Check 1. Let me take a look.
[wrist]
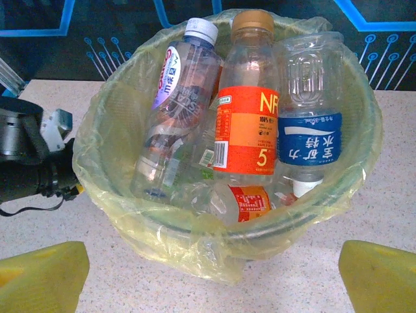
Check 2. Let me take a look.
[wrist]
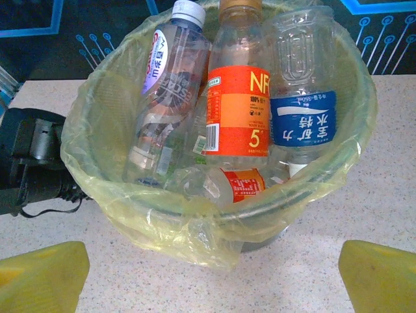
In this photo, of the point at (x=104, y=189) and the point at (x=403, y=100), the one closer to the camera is the point at (x=104, y=189).
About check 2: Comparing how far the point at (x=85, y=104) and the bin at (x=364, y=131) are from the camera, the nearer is the bin at (x=364, y=131).
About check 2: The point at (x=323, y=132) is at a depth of two hundred thirty-three millimetres.
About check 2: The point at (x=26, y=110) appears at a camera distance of three hundred nine millimetres.
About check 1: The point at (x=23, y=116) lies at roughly two hundred seventy-nine millimetres from the camera.
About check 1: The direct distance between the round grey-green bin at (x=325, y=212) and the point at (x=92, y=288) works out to four hundred twenty-nine millimetres.
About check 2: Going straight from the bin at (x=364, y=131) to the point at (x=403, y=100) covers four hundred forty-seven millimetres.
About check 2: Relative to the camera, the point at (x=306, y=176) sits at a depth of one hundred seventy-three millimetres.
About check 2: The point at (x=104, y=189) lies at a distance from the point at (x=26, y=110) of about two hundred eight millimetres.
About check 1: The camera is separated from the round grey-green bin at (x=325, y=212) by one hundred seventy-nine millimetres.
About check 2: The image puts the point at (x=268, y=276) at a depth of three hundred ninety-eight millimetres.
